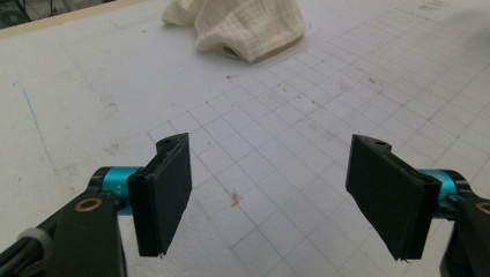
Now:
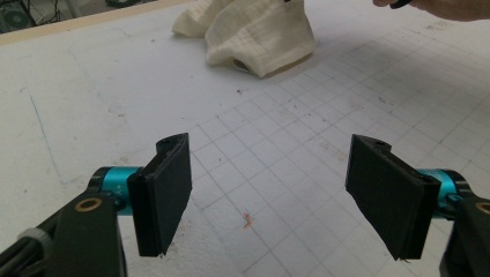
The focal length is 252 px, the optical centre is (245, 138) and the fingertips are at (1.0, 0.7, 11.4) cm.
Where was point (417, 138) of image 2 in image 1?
[405, 117]
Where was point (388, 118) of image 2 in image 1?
[378, 98]
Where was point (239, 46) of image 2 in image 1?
[228, 31]
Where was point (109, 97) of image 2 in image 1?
[100, 87]
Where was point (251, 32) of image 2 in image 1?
[239, 17]
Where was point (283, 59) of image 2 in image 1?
[272, 43]
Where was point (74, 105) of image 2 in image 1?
[66, 96]
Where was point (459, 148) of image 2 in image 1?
[448, 124]
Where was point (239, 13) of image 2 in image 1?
out of view
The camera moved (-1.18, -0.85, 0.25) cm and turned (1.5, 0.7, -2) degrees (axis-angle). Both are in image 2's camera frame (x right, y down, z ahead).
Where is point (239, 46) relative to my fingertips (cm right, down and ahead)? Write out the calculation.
In image 1: (228, 31)
Lens distortion: small, but the parallax is too slight for a reliable depth
Depth by eye ≈ 26.4 cm
Right of the camera = (x − centre x) × depth ÷ focal length = (239 − 245) × 26.4 ÷ 252 = -0.6 cm
Down from the camera = (y − centre y) × depth ÷ focal length = (46 − 138) × 26.4 ÷ 252 = -9.6 cm
Offset = (right, down, depth) − fingertips = (-0.6, -9.6, 26.4) − (1.0, 0.7, 11.4) = (-1.6, -10.3, 15.0) cm
Would closing now pinch that exact spot? no
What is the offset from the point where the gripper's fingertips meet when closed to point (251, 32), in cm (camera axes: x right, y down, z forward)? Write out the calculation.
In image 1: (239, 17)
Lens distortion: small
Without the rotation = (239, 17) rotated by (-1.5, -0.7, 2) degrees = (240, 25)
Disparity in x = 240 − 251 = -11 px
Pixels from centre = 240 − 245 = -5 px
Depth = (focal length × move right − pixels from centre × move ahead) ÷ disparity = (252 × (-1.18) − (-5) × 0.25) ÷ (-11) = (-297.36 − (-1.25)) ÷ (-11) = -296.11 ÷ (-11) = 26.9 cm
Right of the camera = (x − centre x) × depth ÷ focal length = (251 − 245) × 26.9 ÷ 252 = 0.6 cm
Down from the camera = (y − centre y) × depth ÷ focal length = (32 − 138) × 26.9 ÷ 252 = -11.3 cm
Offset = (right, down, depth) − fingertips = (0.6, -11.3, 26.9) − (1.0, 0.7, 11.4) = (-0.4, -12.0, 15.5) cm
Would closing now pinch that exact spot? no
